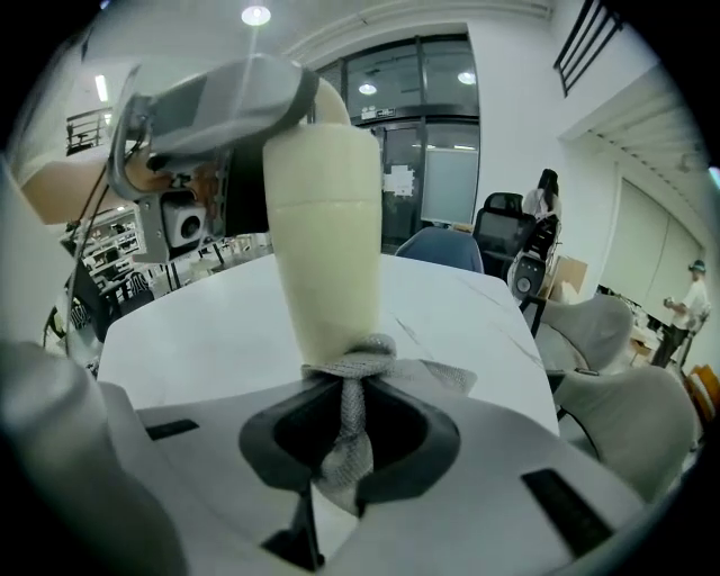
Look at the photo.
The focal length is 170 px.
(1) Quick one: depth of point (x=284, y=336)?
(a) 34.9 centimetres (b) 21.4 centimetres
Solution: b
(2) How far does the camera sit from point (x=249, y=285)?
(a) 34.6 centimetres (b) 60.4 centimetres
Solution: a
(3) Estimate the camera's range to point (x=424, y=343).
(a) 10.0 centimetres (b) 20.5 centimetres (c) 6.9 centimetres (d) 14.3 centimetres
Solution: b
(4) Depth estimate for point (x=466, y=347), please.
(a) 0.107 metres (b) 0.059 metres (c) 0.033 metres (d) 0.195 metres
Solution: d
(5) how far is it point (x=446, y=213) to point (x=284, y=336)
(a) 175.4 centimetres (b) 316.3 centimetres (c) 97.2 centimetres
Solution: b
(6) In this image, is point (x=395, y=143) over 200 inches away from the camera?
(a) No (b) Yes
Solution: a
